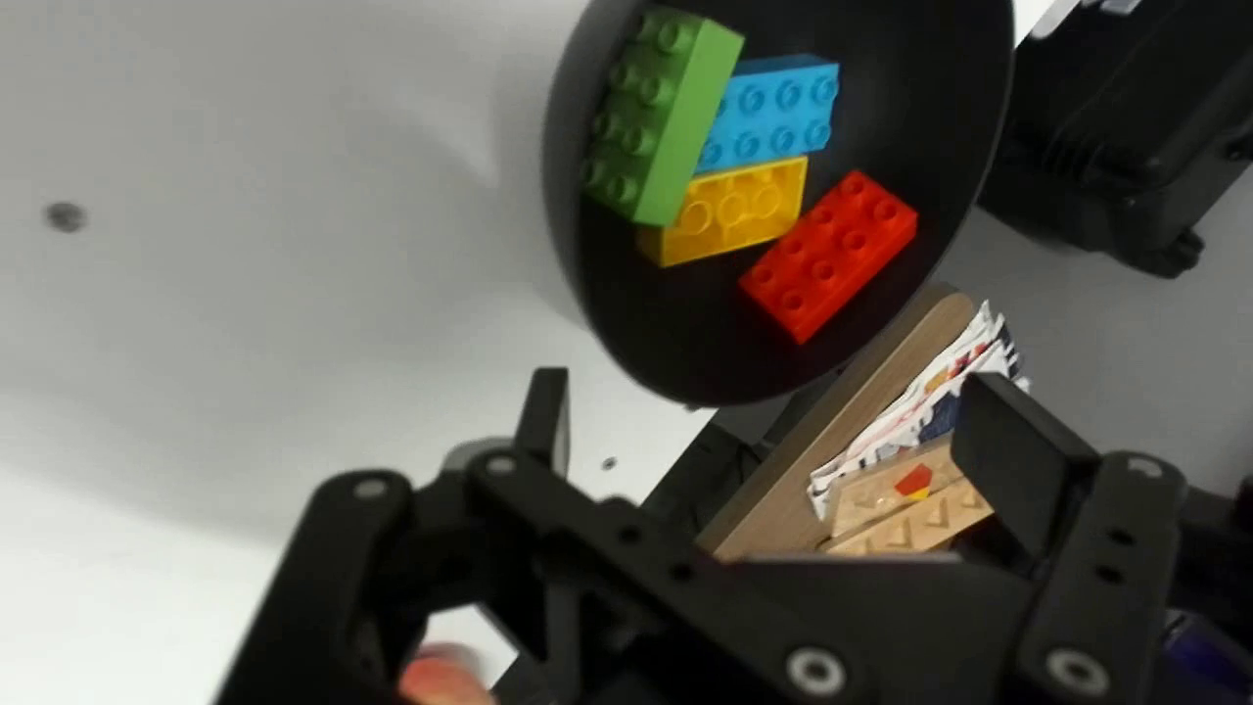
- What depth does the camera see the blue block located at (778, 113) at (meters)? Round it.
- 0.25 meters from the camera.
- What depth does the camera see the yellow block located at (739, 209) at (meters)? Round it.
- 0.26 meters from the camera.
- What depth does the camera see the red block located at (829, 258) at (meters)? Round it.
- 0.28 meters from the camera.
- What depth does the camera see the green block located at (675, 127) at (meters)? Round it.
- 0.22 meters from the camera.
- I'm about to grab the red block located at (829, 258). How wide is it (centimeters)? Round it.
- Close to 4 centimeters.
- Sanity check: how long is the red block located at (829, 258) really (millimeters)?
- 64 millimeters or so.
